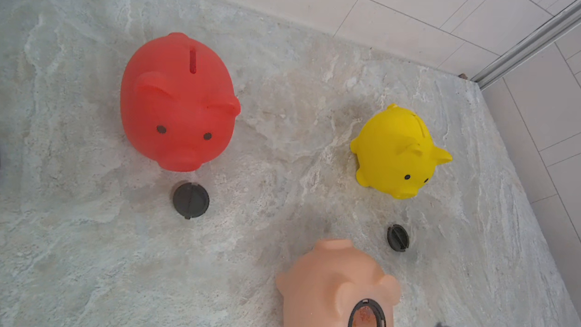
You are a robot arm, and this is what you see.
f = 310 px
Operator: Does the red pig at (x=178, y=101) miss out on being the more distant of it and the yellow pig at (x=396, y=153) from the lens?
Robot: Yes
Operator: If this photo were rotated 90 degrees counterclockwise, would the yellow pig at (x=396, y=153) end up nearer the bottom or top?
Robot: Top
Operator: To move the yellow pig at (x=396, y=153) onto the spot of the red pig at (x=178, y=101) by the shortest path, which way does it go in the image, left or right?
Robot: Left
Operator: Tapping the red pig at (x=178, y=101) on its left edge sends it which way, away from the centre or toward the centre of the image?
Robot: Toward the centre
